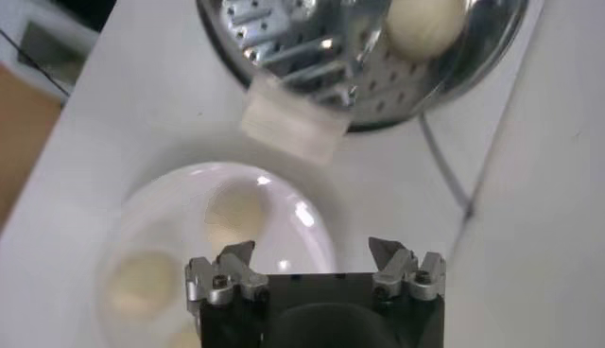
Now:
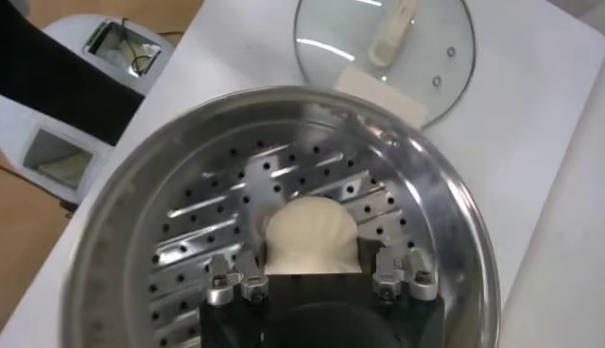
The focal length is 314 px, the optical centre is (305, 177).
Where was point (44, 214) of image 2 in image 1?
[41, 130]
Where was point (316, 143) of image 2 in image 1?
out of view
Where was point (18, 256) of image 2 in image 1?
[20, 173]
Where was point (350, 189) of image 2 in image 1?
out of view
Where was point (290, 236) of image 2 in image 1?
out of view
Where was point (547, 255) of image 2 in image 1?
[546, 48]
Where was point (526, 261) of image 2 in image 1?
[528, 53]
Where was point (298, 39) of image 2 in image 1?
out of view
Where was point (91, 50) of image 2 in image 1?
out of view
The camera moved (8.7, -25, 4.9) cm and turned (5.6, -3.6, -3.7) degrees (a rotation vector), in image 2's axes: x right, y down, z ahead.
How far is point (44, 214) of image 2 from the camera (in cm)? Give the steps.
Match in image 1: (41, 130)
Lens distortion: small
With the camera's turn undone = (41, 130) rotated by (-5.6, 3.6, 3.7) degrees = (78, 147)
Shift in y = 147 − 214 = -67 px
Pixels from centre = 147 − 177 = -30 px
Depth = (focal length × move down − pixels from centre × move ahead) / shift = (314 × (-25) − (-30) × 4.9) / (-67) = (-7850 − (-147)) / (-67) = -7703 / (-67) = 115.0 cm
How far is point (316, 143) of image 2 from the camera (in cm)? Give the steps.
Match in image 1: out of view, so can't triangulate
Depth ≈ 29.7 cm
